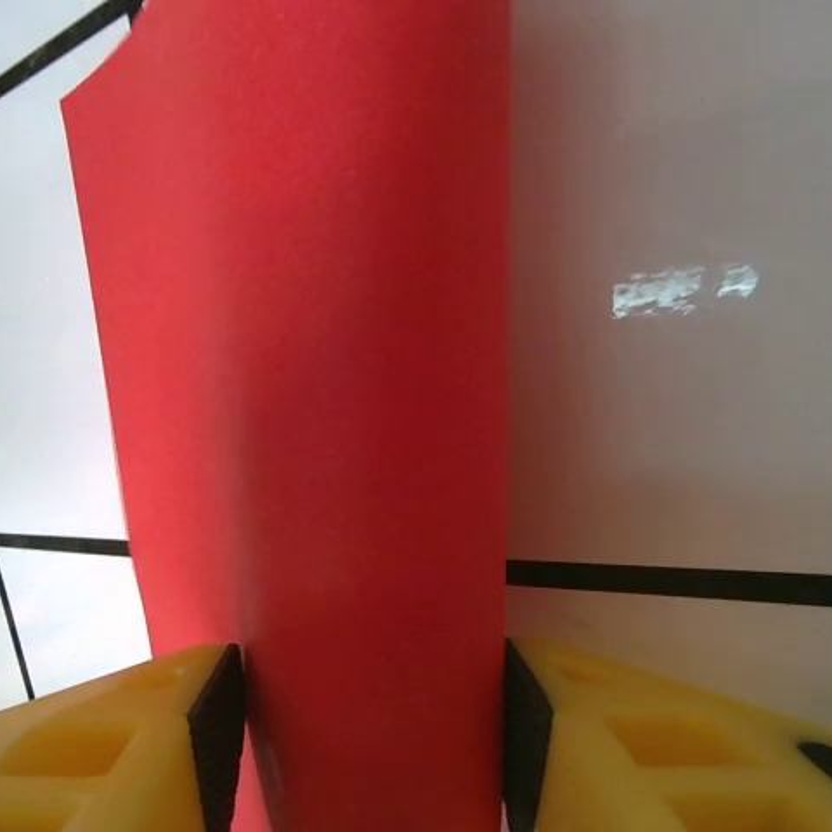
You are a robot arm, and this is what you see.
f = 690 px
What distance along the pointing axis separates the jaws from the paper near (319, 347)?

Around 0.006 m to go.

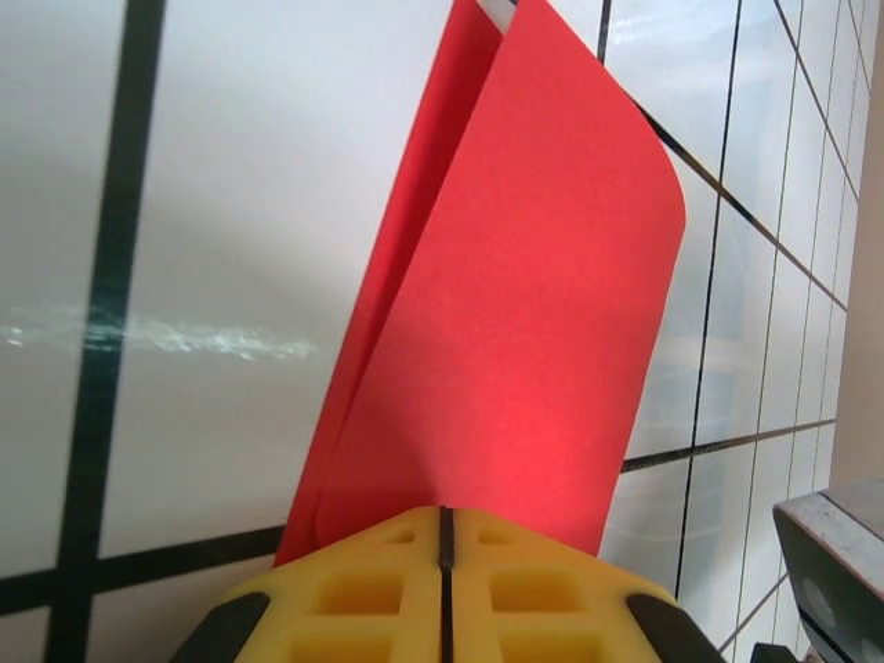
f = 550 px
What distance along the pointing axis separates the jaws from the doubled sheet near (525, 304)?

Around 0.036 m to go.

